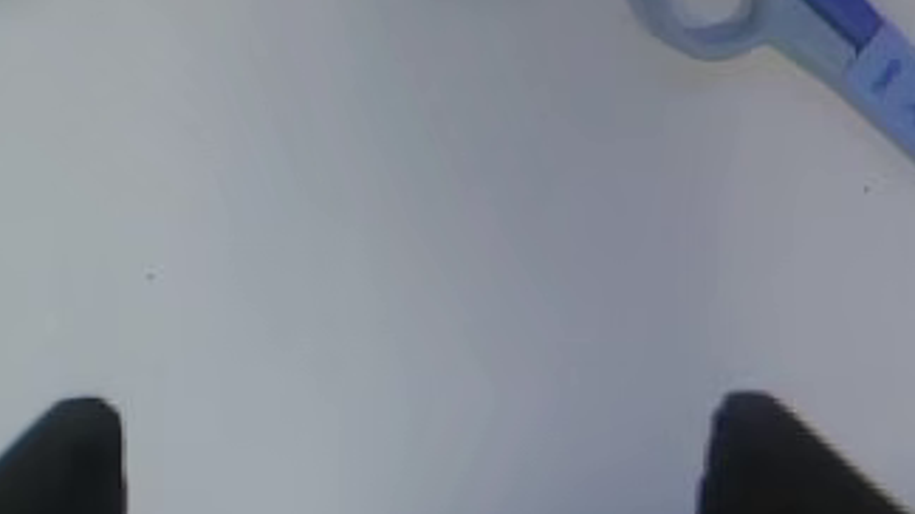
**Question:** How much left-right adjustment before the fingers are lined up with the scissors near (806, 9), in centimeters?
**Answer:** right 8.5

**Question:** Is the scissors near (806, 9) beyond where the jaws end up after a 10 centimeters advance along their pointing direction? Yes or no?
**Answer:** yes

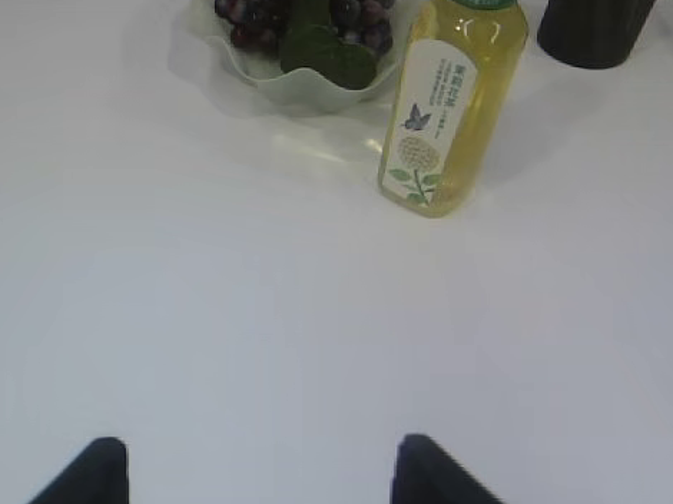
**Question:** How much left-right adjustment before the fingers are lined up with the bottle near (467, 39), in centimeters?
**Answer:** right 11.0

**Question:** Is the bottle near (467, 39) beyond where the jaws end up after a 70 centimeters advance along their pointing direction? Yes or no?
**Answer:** no

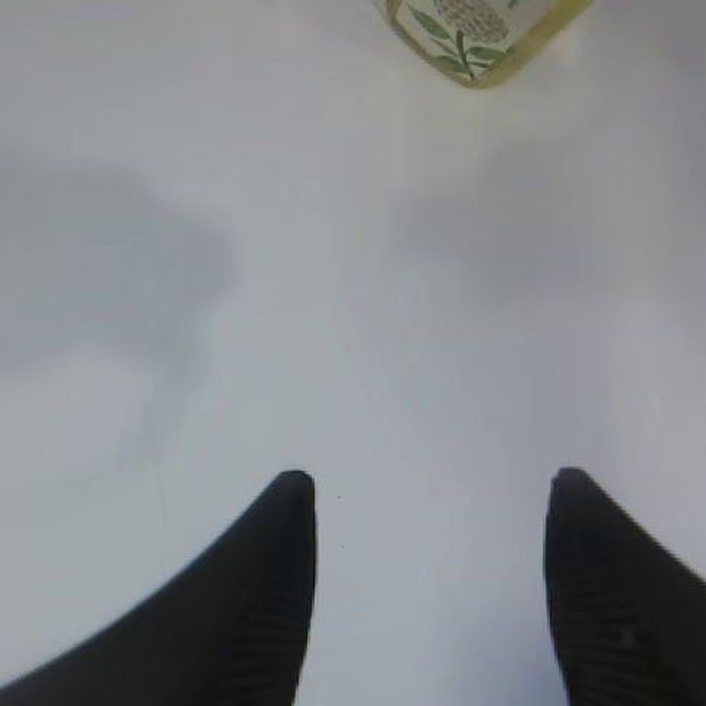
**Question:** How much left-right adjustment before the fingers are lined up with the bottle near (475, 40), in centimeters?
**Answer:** right 1.4

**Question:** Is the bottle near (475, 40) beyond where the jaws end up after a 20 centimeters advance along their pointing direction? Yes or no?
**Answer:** no

